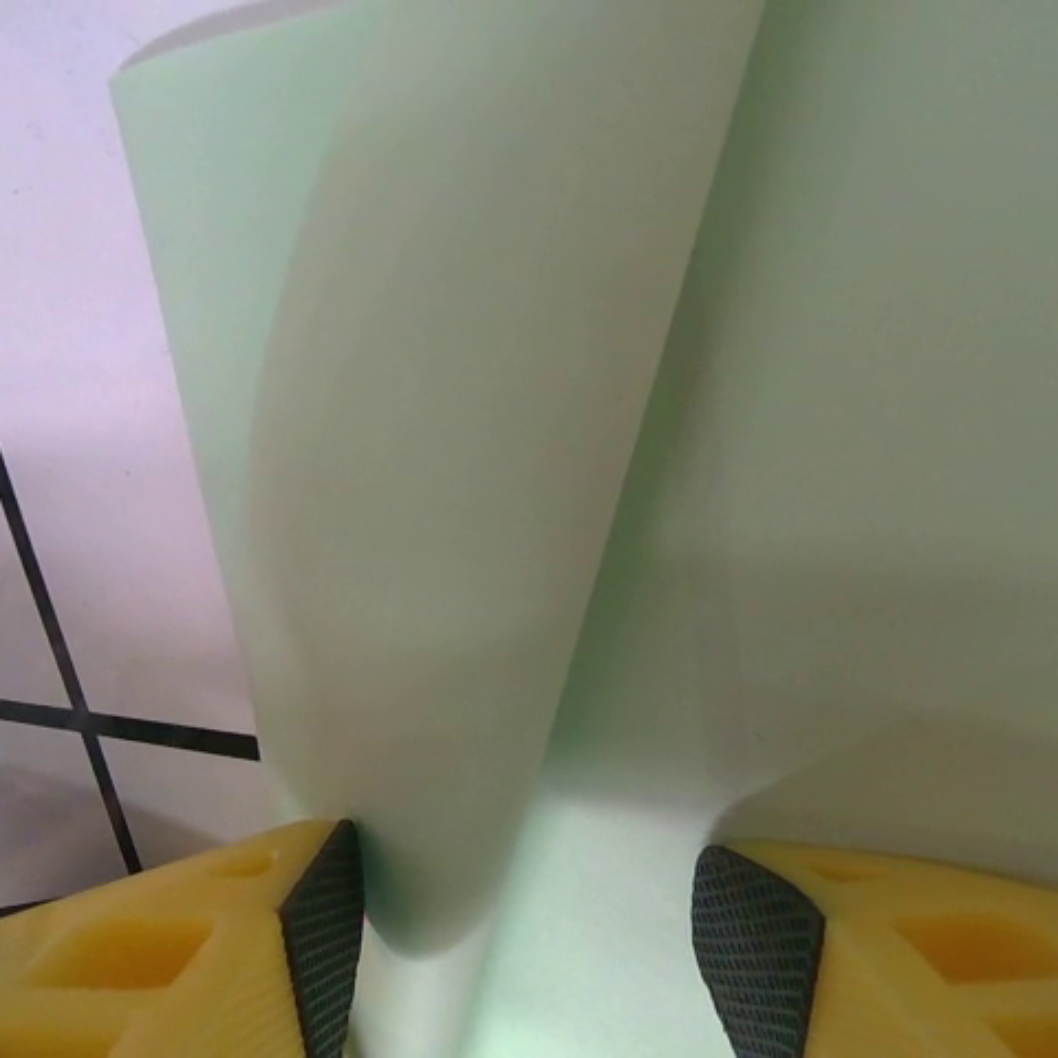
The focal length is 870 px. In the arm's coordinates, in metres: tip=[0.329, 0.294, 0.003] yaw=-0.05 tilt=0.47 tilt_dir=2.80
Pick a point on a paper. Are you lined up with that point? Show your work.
Paper: at (492, 441)
Where the gripper would land: (552, 859)
Offset right in the image ≈ -0.002 m
Offset up in the image ≈ 0.047 m
Image right, in the arm's axes = (cos(yaw), sin(yaw)) = (cos(-0.05), sin(-0.05)) = (0.999, -0.050)
Image up, in the arm's axes = (-sin(yaw), cos(yaw)) = (0.050, 0.999)
Move = offset right × image right + offset up × image up = -0.002 × (0.999, -0.050) + 0.047 × (0.050, 0.999) = (0.000, 0.047) m
New position = tip + move = (0.329, 0.294) + (0.000, 0.047) = (0.329, 0.341) m
Distance to move = √(0.000² + 0.047²) = 0.047 m
Lined up (within 0.02 m)? 0.047 ≥ 0.02, so no
